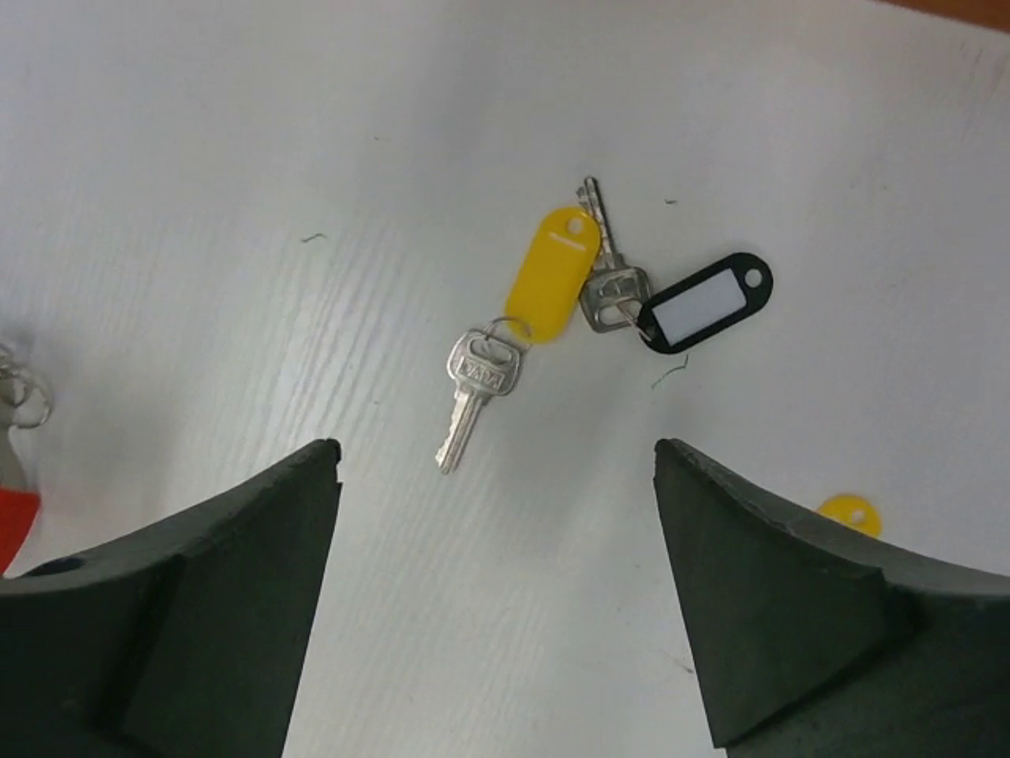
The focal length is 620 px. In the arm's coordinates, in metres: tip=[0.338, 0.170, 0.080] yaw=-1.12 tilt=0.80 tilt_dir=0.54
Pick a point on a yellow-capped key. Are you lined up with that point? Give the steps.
Yellow-capped key: pixel (565, 243)
Where the gripper would land if lowered straight down: (516, 409)
Gap right in the picture ~ 0.017 m
Gap up in the picture ~ 0.057 m
Picture right, in the arm's axes = (cos(yaw), sin(yaw)) = (cos(-1.12), sin(-1.12)) = (0.436, -0.900)
Picture up, in the arm's axes = (-sin(yaw), cos(yaw)) = (0.900, 0.436)
Move = gap right * picture right + gap up * picture up = 0.017 * (0.436, -0.900) + 0.057 * (0.900, 0.436) = (0.059, 0.010) m
New position = tip + move = (0.338, 0.170) + (0.059, 0.010) = (0.397, 0.180) m
Length of the move = sqrt(0.059**2 + 0.010**2) = 0.060 m
Lined up (within 0.02 m)? 0.060 >= 0.02, so no
